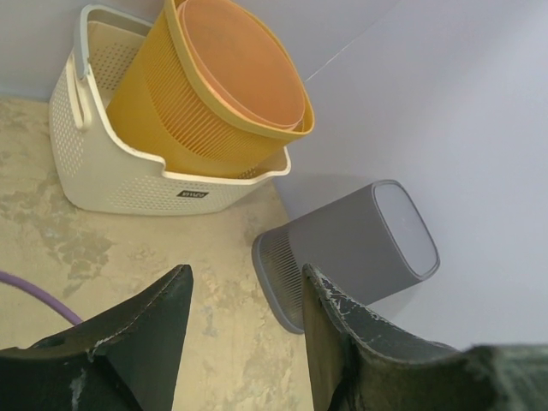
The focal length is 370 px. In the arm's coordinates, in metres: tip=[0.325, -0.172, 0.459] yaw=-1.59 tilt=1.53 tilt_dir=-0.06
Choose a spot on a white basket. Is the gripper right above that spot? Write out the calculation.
White basket: pixel (116, 180)
Spot straight below the gripper: left of the picture
Gap right in the picture: about 0.016 m
Gap up in the picture: about 0.281 m
Picture right, in the arm's axes = (cos(yaw), sin(yaw)) = (cos(-1.59), sin(-1.59)) = (-0.019, -1.000)
Picture up, in the arm's axes = (-sin(yaw), cos(yaw)) = (1.000, -0.019)
Move = gap right * picture right + gap up * picture up = 0.016 * (-0.019, -1.000) + 0.281 * (1.000, -0.019) = (0.281, -0.021) m
New position = tip + move = (0.325, -0.172) + (0.281, -0.021) = (0.606, -0.193) m
Distance to move = sqrt(0.281^2 + (-0.021)^2) = 0.282 m
Lined up (within 0.02 m)? 0.282 >= 0.02, so no
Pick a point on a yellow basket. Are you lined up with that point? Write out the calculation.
Yellow basket: pixel (172, 120)
Spot straight below the gripper: left of the picture
Gap right in the picture: about 0.032 m
Gap up in the picture: about 0.326 m
Picture right, in the arm's axes = (cos(yaw), sin(yaw)) = (cos(-1.59), sin(-1.59)) = (-0.019, -1.000)
Picture up, in the arm's axes = (-sin(yaw), cos(yaw)) = (1.000, -0.019)
Move = gap right * picture right + gap up * picture up = 0.032 * (-0.019, -1.000) + 0.326 * (1.000, -0.019) = (0.325, -0.038) m
New position = tip + move = (0.325, -0.172) + (0.325, -0.038) = (0.650, -0.210) m
Distance to move = sqrt(0.325^2 + (-0.038)^2) = 0.327 m
Lined up (within 0.02 m)? 0.327 >= 0.02, so no
